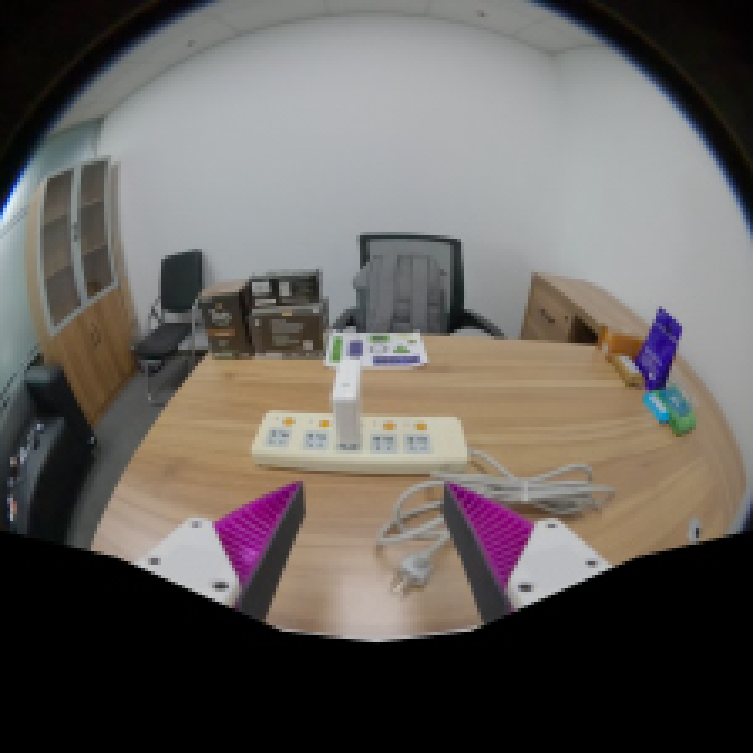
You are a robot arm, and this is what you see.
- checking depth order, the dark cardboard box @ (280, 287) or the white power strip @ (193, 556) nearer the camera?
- The white power strip
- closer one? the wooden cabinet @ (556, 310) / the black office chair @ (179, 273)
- The wooden cabinet
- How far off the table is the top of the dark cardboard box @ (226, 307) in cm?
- About 14.7 cm
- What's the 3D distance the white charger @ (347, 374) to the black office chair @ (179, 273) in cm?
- About 175.3 cm
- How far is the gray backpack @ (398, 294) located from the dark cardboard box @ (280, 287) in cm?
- About 56.1 cm
